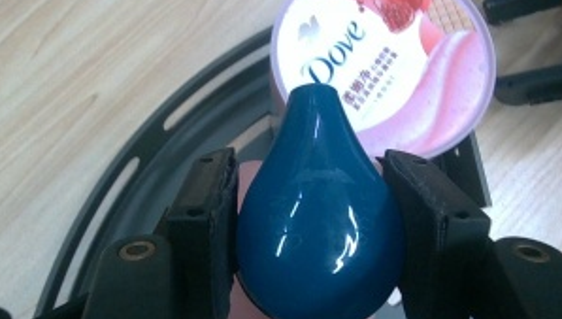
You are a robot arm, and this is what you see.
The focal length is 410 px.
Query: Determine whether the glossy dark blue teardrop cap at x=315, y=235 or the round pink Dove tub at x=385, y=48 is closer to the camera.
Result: The glossy dark blue teardrop cap.
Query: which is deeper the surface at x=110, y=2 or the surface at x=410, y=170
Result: The surface at x=110, y=2.
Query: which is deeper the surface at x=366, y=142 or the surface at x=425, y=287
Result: The surface at x=366, y=142.
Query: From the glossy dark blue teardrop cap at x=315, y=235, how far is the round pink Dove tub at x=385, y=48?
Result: Approximately 4.5 inches.
